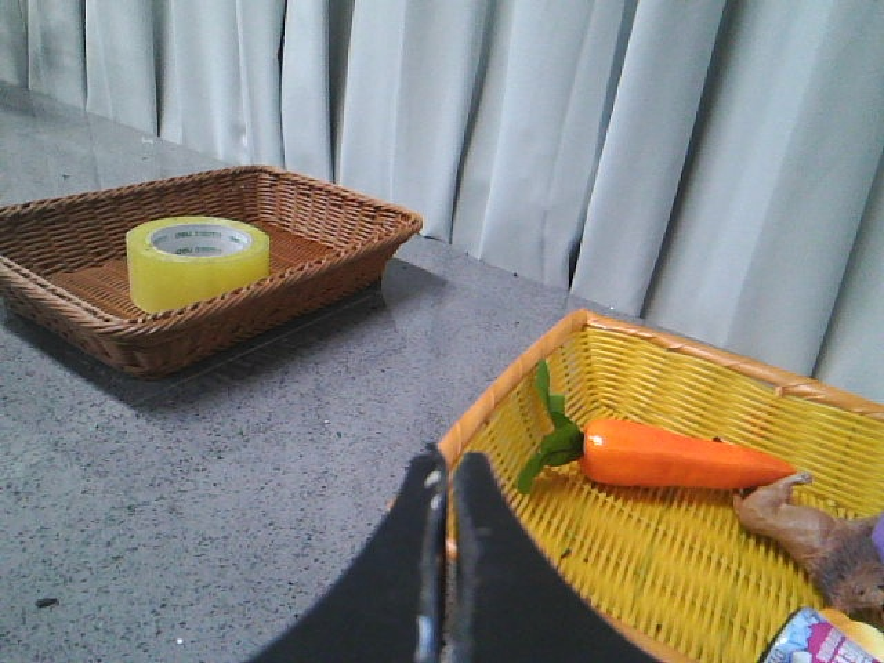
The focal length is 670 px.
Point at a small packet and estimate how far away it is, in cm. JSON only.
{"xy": [808, 638], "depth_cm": 29.0}
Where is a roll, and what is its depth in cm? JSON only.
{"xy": [185, 261], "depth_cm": 51.1}
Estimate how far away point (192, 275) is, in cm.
51.5
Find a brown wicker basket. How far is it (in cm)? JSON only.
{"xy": [336, 235], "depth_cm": 70.5}
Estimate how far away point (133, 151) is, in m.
0.958
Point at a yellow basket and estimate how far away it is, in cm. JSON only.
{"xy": [665, 560], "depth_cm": 38.4}
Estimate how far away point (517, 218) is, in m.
0.716
